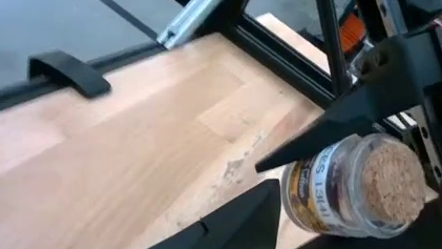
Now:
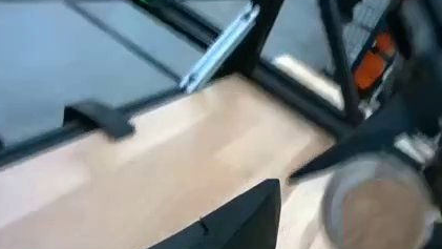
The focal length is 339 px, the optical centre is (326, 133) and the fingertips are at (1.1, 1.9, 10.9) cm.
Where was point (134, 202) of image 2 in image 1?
[113, 165]
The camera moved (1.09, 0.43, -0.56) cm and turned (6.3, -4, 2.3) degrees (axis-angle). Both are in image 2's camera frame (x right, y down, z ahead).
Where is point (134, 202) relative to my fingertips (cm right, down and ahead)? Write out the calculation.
Match in image 1: (113, 165)
Lens distortion: small
Corrected for the turn = (113, 165) rotated by (-6.3, 4, -2.3) degrees = (143, 209)
Parallax in x = 143 - 134 = 9 px, too small to triangulate
Depth by eye ~ 28.5 cm
Right of the camera ~ -16.3 cm
Down from the camera ~ 5.9 cm
Offset = (right, down, depth) - fingertips = (-16.3, 5.9, 28.5) - (1.1, 1.9, 10.9) = (-17.4, 4.0, 17.6) cm
Is that point where the fingertips would close? no
